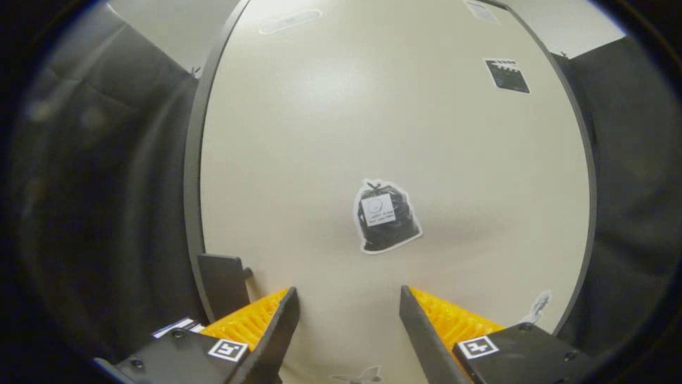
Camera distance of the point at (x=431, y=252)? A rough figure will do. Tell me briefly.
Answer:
The estimated depth of the point at (x=431, y=252) from the camera is 14 cm.
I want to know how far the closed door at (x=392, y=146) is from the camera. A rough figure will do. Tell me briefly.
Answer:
Relative to the camera, the closed door at (x=392, y=146) sits at a depth of 15 cm.
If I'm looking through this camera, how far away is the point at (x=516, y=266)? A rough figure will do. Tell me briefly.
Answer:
The range from the camera to the point at (x=516, y=266) is 12 cm.
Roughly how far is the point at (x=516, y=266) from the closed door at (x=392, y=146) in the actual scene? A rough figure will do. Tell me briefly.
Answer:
The distance separating the point at (x=516, y=266) and the closed door at (x=392, y=146) is roughly 13 cm.
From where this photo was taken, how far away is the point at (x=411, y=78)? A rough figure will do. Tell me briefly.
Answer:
From the viewpoint of this photo, the point at (x=411, y=78) is 15 cm away.
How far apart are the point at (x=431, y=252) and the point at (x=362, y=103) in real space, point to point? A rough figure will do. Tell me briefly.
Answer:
The estimated distance from the point at (x=362, y=103) to the point at (x=431, y=252) is 13 cm.
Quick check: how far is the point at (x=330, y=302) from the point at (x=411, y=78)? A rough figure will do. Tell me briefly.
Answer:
Between the point at (x=330, y=302) and the point at (x=411, y=78), the distance is 19 cm.
